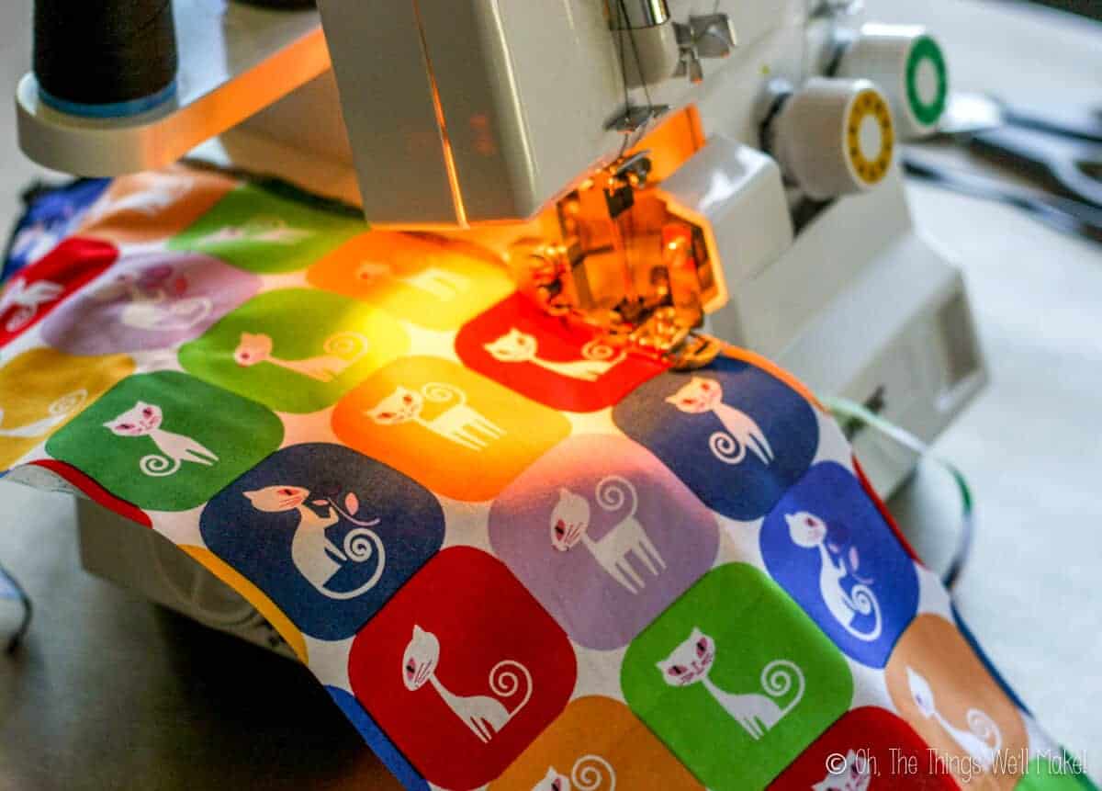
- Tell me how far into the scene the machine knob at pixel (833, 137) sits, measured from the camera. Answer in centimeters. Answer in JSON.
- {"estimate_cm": 44.1}
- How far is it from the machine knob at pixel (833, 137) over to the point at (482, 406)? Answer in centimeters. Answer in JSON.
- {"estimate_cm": 10.4}
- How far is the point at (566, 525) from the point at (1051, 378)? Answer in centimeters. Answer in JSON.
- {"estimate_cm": 19.2}
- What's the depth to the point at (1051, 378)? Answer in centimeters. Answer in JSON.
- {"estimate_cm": 52.0}
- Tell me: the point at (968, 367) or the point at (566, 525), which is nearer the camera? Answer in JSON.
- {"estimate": "point at (566, 525)"}
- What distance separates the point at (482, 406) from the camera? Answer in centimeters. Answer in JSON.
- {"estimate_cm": 40.4}
